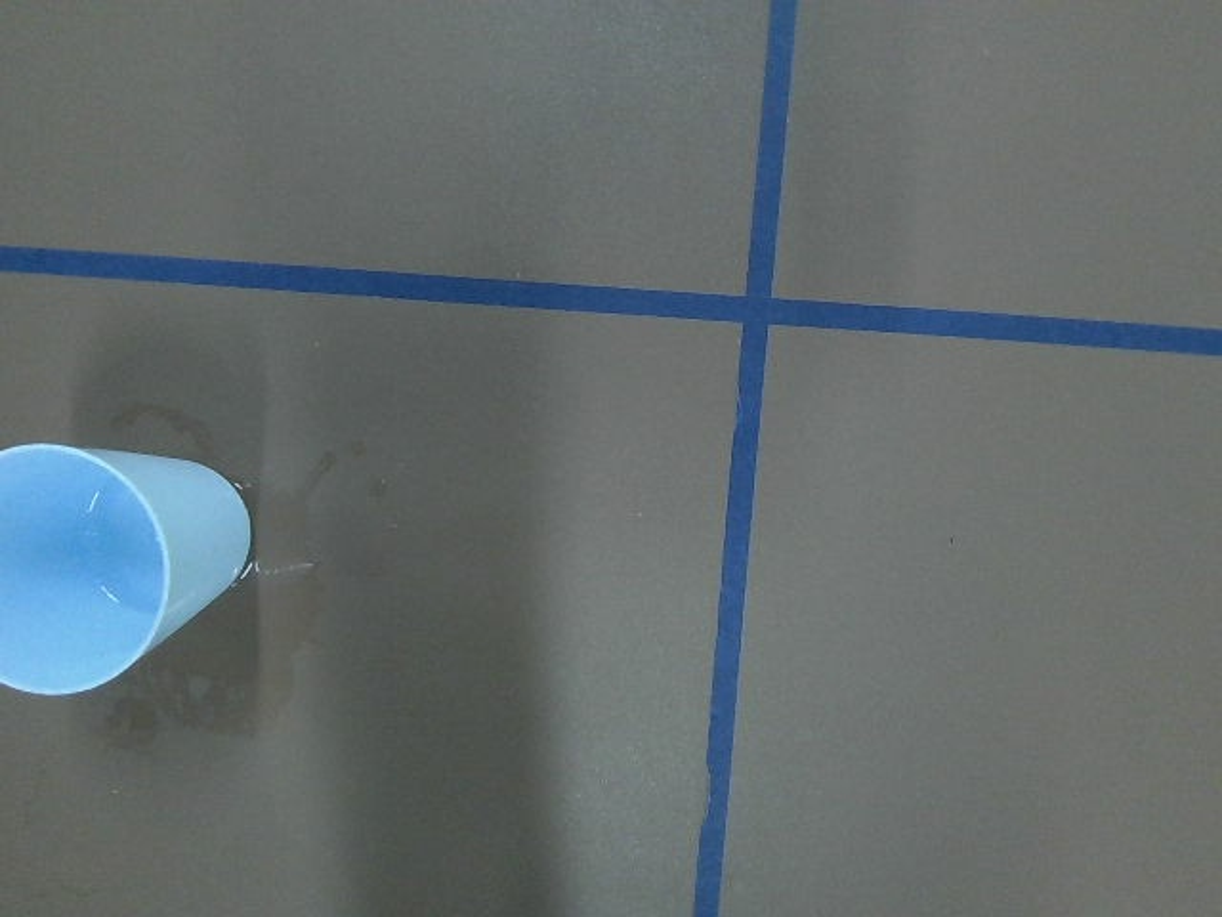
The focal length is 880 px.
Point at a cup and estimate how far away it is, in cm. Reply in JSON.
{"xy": [121, 543], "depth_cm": 34.4}
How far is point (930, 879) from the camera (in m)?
0.351
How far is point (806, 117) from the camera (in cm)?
33.3
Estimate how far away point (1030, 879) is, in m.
0.350
